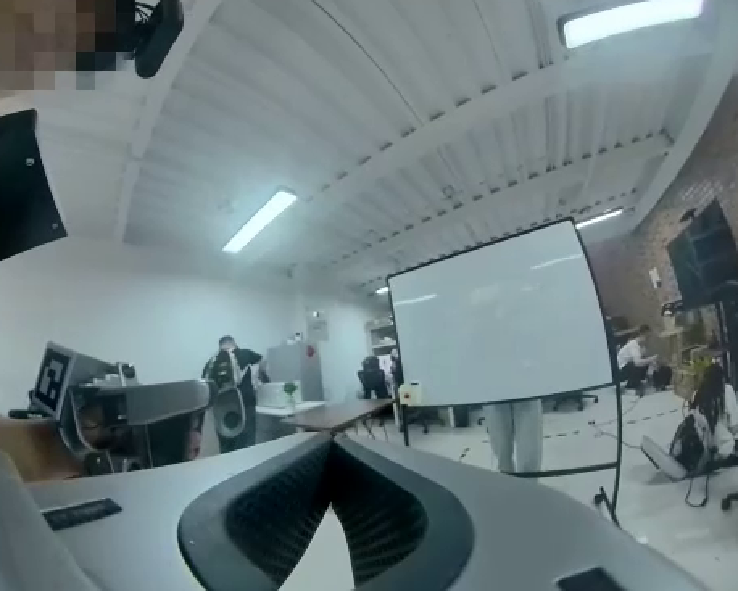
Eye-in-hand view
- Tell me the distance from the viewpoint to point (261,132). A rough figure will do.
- around 2.13 m
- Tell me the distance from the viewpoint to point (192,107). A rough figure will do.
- around 1.59 m
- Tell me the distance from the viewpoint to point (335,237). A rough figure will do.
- around 4.67 m
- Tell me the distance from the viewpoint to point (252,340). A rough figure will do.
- around 4.12 m
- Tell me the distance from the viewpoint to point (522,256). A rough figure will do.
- around 1.70 m
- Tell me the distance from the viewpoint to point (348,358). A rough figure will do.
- around 6.08 m
